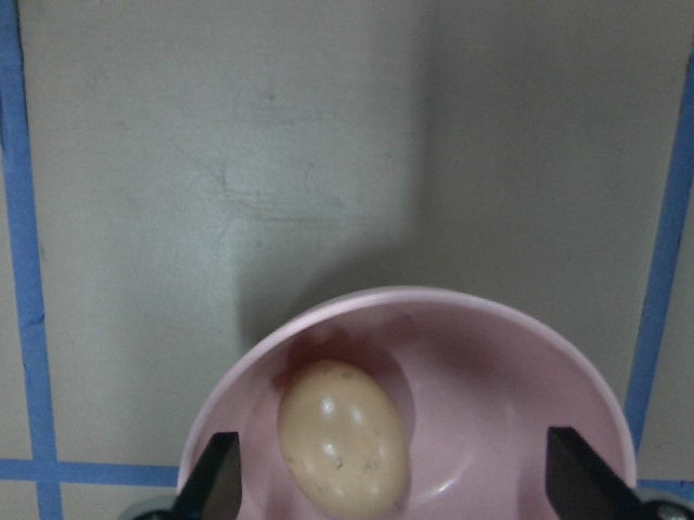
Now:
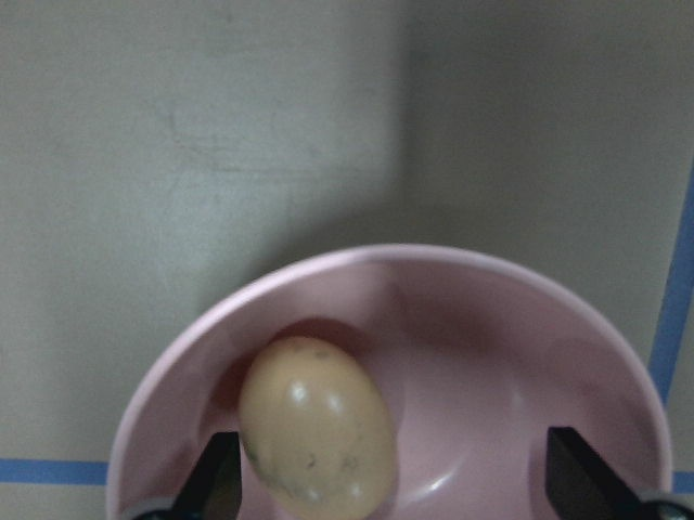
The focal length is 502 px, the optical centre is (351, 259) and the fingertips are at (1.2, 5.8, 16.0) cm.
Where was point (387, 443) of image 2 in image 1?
[401, 450]
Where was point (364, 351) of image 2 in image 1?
[382, 371]
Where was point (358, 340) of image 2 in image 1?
[377, 362]
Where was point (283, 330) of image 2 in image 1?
[316, 355]
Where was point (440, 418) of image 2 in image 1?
[447, 430]
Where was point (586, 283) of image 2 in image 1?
[570, 316]
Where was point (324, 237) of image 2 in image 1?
[348, 275]
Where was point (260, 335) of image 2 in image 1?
[297, 359]
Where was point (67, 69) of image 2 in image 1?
[140, 139]
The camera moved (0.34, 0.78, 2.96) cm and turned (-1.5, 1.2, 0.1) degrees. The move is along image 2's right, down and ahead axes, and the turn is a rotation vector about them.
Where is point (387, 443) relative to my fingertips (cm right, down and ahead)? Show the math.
In image 1: (401, 450)
Lens distortion: small
With the camera's turn undone = (401, 450) rotated by (1.5, -1.2, -0.1) degrees = (390, 435)
Shift in y = 435 − 443 = -8 px, too small to triangulate
Depth ≈ 14.2 cm
Right of the camera = (x − centre x) × depth / focal length = (387 − 351) × 14.2 / 502 = 1.0 cm
Down from the camera = (y − centre y) × depth / focal length = (443 − 259) × 14.2 / 502 = 5.2 cm
From the fingertips = (right, down, depth) − fingertips = (1.0, 5.2, 14.2) − (1.2, 5.8, 16.0) = (-0.2, -0.6, -1.8) cm
Between the fingers? yes
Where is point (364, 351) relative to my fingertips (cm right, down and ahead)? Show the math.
In image 1: (382, 371)
Lens distortion: small
With the camera's turn undone = (382, 371) rotated by (1.5, -1.2, -0.1) degrees = (371, 357)
Shift in x = 371 − 364 = 7 px, too small to triangulate
Depth ≈ 16.1 cm
Right of the camera = (x − centre x) × depth / focal length = (364 − 351) × 16.1 / 502 = 0.4 cm
Down from the camera = (y − centre y) × depth / focal length = (351 − 259) × 16.1 / 502 = 3.0 cm
From the fingertips = (right, down, depth) − fingertips = (0.4, 3.0, 16.1) − (1.2, 5.8, 16.0) = (-0.8, -2.8, 0.1) cm
Between the fingers? no
